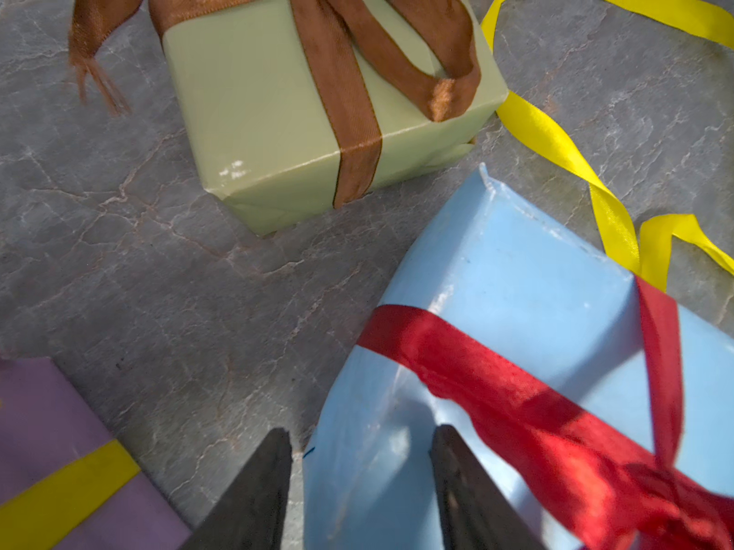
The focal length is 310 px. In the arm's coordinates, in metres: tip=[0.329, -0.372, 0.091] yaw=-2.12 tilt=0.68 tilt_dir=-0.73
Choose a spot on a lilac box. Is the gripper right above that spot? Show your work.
Lilac box: pixel (38, 415)
Going straight down, the gripper lands at: (354, 445)
Gap right in the picture ≈ -0.122 m
Gap up in the picture ≈ 0.003 m
Picture right, in the arm's axes = (cos(yaw), sin(yaw)) = (cos(-2.12), sin(-2.12)) = (-0.522, -0.853)
Picture up, in the arm's axes = (-sin(yaw), cos(yaw)) = (0.853, -0.522)
Move = gap right × picture right + gap up × picture up = -0.122 × (-0.522, -0.853) + 0.003 × (0.853, -0.522) = (0.066, 0.102) m
New position = tip + move = (0.329, -0.372) + (0.066, 0.102) = (0.395, -0.270) m
Length of the move = √(0.066² + 0.102²) = 0.121 m
Lined up (within 0.02 m)? 0.121 ≥ 0.02, so no
